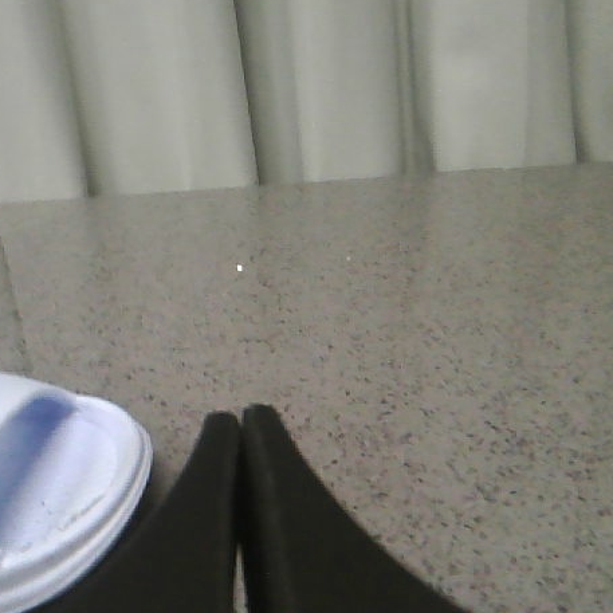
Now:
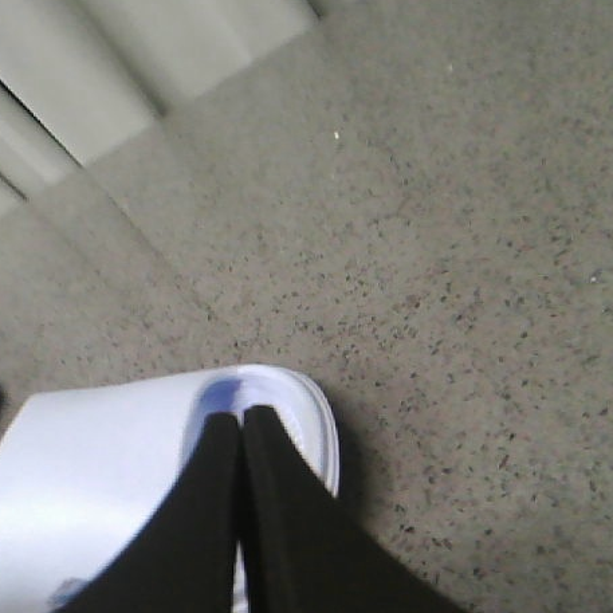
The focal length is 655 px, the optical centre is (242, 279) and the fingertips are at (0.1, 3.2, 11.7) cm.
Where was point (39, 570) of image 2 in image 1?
out of view
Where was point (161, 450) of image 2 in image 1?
out of view
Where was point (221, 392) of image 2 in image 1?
[48, 415]
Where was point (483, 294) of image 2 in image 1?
[313, 422]
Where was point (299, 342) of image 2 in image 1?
[139, 408]
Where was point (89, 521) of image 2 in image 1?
out of view
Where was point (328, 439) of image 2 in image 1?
[132, 488]
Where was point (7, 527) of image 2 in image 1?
out of view
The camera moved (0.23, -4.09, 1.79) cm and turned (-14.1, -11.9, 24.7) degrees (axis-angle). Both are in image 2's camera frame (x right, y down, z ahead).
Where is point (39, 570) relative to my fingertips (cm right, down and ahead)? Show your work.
Match in image 1: out of view, so can't triangulate
Estimated depth ≈ 21.6 cm
Right of the camera = (x - centre x) × depth / focal length = (39 - 242) × 21.6 / 655 = -6.7 cm
Down from the camera = (y - centre y) × depth / focal length = (570 - 279) × 21.6 / 655 = 9.6 cm
From the fingertips = (right, down, depth) - fingertips = (-6.7, 9.6, 21.6) - (0.1, 3.2, 11.7) = (-6.8, 6.4, 9.9) cm
Between the fingers? no
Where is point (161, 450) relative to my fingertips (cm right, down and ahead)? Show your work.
Match in image 1: out of view, so can't triangulate
Estimated depth ≈ 22.2 cm
Right of the camera = (x - centre x) × depth / focal length = (161 - 242) × 22.2 / 655 = -2.7 cm
Down from the camera = (y - centre y) × depth / focal length = (450 - 279) × 22.2 / 655 = 5.8 cm
From the fingertips = (right, down, depth) - fingertips = (-2.7, 5.8, 22.2) - (0.1, 3.2, 11.7) = (-2.8, 2.6, 10.5) cm
Between the fingers? no
